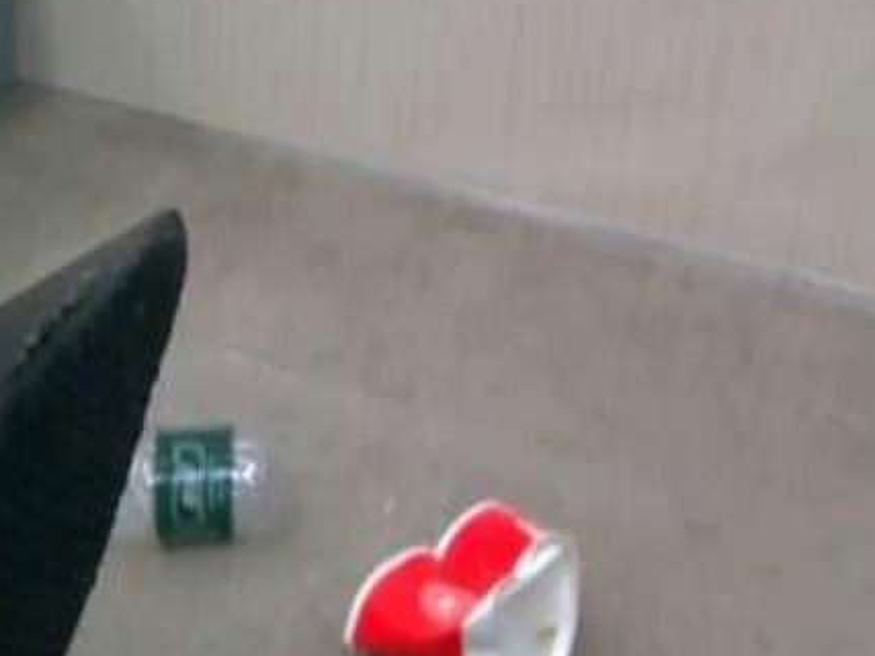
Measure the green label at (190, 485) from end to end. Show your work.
Actual span: about 5.4 cm
Endpoints: (152, 485), (232, 485)
Span in pixels = 232 - 152 = 80 px
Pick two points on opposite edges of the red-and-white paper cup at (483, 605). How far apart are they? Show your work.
Actual span: about 12.6 cm
Endpoints: (390, 559), (570, 649)
Span in pixels = sqrt((570 - 390)^2 + (649 - 559)^2) = 201 px
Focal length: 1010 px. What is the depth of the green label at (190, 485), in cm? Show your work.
Depth = focal length * actual span / span in pixels = 1010 * 5.4 / 80 = 68.2 cm
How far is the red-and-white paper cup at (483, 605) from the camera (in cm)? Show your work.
Depth = focal length * actual span / span in pixels = 1010 * 12.6 / 201 = 63.3 cm
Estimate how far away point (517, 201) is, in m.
1.325
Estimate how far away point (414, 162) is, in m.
1.339
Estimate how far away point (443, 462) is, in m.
0.851
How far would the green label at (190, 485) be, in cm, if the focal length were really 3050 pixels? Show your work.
Depth = focal length * actual span / span in pixels = 3050 * 5.4 / 80 = 205.9 cm
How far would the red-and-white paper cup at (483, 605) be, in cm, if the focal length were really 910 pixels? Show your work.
Depth = focal length * actual span / span in pixels = 910 * 12.6 / 201 = 57.0 cm
